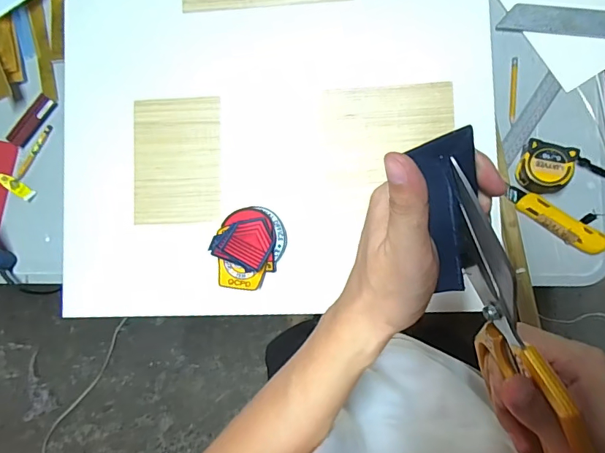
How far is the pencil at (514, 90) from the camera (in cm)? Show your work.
Edge pixels: (515, 57), (511, 124)
True span across the view: about 9.7 cm
Span in the image = sqrt((515 - 511)^2 + (124 - 57)^2) = 67 px
Focal length: about 430 px
Distance = focal length * true span / span in the image = 430 * 9.7 / 67 = 62.3 cm
